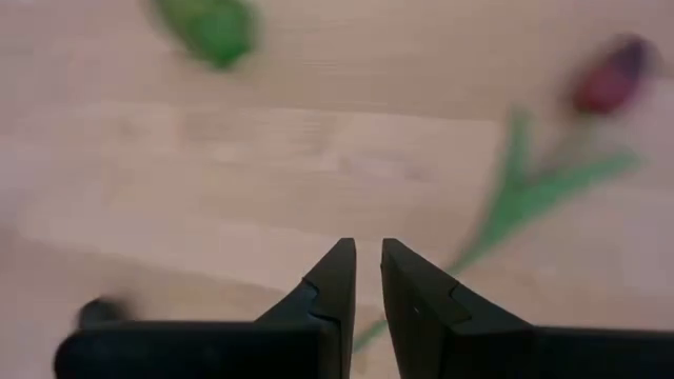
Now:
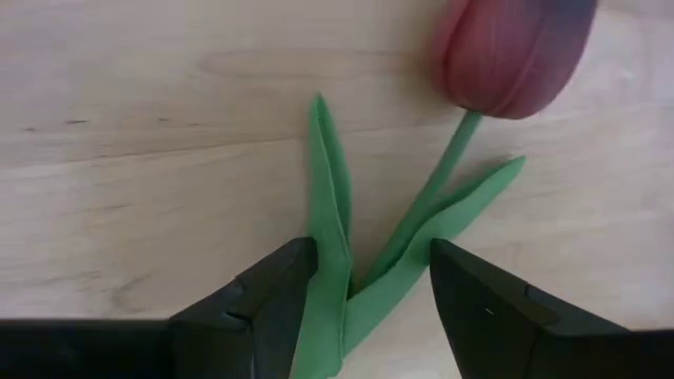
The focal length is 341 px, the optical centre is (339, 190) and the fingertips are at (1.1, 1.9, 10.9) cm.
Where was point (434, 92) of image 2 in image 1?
[575, 110]
